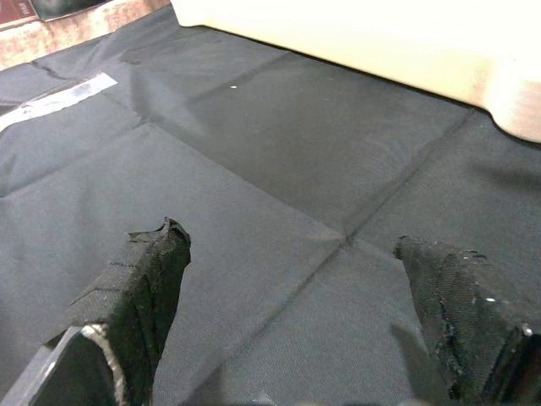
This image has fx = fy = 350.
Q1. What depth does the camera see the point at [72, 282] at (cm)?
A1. I'd estimate 21.5 cm.

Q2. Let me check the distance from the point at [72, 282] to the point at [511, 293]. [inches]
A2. approx 9.1 in

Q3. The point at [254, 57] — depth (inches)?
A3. Close to 16.1 in.

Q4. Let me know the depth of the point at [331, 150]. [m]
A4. It's about 0.275 m away.

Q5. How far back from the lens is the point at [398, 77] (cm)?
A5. Estimated at 32.0 cm.

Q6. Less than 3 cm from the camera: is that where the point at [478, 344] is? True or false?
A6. False.

